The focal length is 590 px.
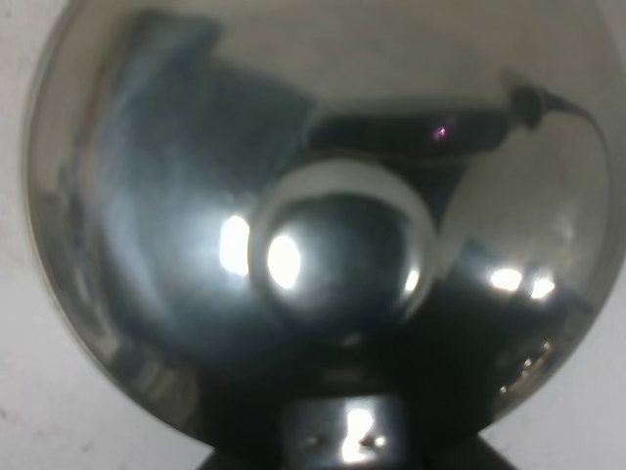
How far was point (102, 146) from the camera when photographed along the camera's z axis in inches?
6.15

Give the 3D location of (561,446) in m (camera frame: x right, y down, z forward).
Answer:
(0.077, 0.064, 0.182)

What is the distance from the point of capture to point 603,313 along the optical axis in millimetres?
173

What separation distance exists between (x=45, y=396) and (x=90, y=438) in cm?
1.8

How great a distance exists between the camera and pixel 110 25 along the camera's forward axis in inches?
6.05

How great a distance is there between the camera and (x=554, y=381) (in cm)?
17.8

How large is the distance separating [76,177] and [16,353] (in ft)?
0.187

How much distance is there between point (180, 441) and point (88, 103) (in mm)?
102

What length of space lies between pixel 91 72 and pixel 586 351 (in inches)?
6.28

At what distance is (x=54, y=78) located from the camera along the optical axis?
157 mm

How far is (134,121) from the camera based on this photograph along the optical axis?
6.11 inches

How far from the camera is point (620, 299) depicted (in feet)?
0.564

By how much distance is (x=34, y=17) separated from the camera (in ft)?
0.504

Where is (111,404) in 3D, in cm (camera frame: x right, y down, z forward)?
(-6.0, 4.9, 17.7)

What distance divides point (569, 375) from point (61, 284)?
0.150 meters

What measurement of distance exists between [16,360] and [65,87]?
0.080 m

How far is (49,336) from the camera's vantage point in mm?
173

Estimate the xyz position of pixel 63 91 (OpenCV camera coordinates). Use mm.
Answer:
(-65, -39, 157)
